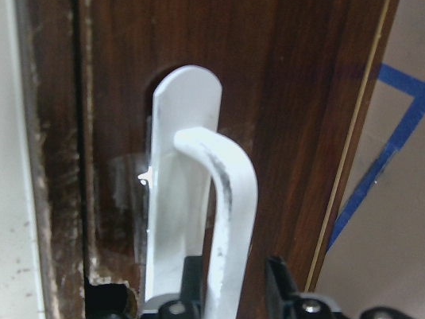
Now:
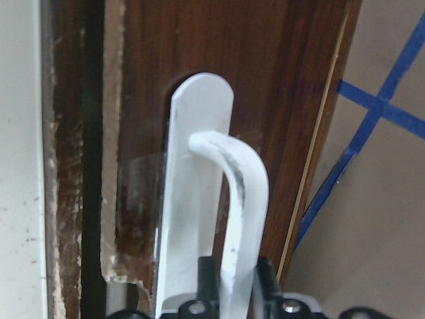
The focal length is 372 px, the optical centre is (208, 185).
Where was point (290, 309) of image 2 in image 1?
on the gripper
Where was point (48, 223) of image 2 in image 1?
[41, 251]
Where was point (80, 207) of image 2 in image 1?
[80, 231]
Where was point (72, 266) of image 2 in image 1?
[74, 299]
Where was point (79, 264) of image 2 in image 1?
[81, 295]
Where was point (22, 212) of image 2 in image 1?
[10, 240]
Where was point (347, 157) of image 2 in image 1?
[387, 153]
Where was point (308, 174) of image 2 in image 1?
[342, 172]
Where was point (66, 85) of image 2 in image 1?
[53, 86]
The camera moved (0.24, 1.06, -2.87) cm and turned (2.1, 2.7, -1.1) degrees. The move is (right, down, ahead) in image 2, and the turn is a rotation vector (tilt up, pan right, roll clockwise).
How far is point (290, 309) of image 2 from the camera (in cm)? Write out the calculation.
In image 1: it moves with the camera, so can't triangulate
Estimated depth ≈ 10.9 cm
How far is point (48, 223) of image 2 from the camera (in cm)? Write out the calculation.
In image 1: (41, 251)
Lens distortion: small
Corrected for the turn = (41, 251) rotated by (-2.1, -2.7, 1.1) degrees = (17, 263)
Parallax in y = 263 - 223 = 40 px
Pixels from centre = 263 - 185 = 78 px
Depth = (focal length · move down - pixels from centre · move ahead) / parallax = (372 · 1.06 - 78 · (-2.87)) / 40 = (394.32 - (-223.86)) / 40 = 618.18 / 40 = 15.5 cm
